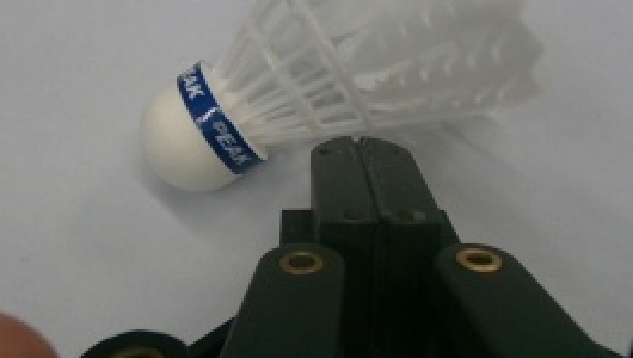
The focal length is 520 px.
Q: What depth would a depth sensor at the camera report for the point at [39, 142]? Roughly is fine.
A: Maybe 5 inches.
Q: Please give distance of the point at [60, 20] from the point at [524, 306]. Roughly is fine.
A: It comes to 6 inches.
Q: Depth order question: does the point at [60, 20] come after the point at [333, 120] going away from the camera?
A: yes
Q: Where along the depth axis is the point at [412, 251], counting from the camera? Roughly is fine.
A: Its depth is about 3 inches.
Q: nearer the camera? the point at [41, 94] or the point at [123, 340]
A: Should be the point at [123, 340].
Q: Length of the straight line joining the point at [39, 142] and the point at [123, 340]? Roughly is fine.
A: Just about 4 inches.
Q: Kindly provide the distance between the point at [41, 94] and the point at [412, 251]. Roughly is fine.
A: 5 inches or so.
